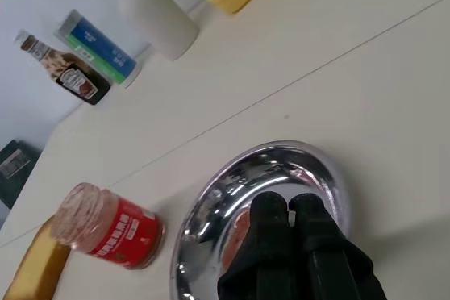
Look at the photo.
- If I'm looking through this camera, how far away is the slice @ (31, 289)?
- Looks like 40.3 centimetres.
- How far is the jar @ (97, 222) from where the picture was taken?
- Somewhere near 26.7 centimetres.
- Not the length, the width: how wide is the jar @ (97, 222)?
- Maybe 5.5 centimetres.
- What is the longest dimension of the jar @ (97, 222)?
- I make the jar @ (97, 222) about 9.3 centimetres.
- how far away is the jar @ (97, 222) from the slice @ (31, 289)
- 23.1 centimetres or so.
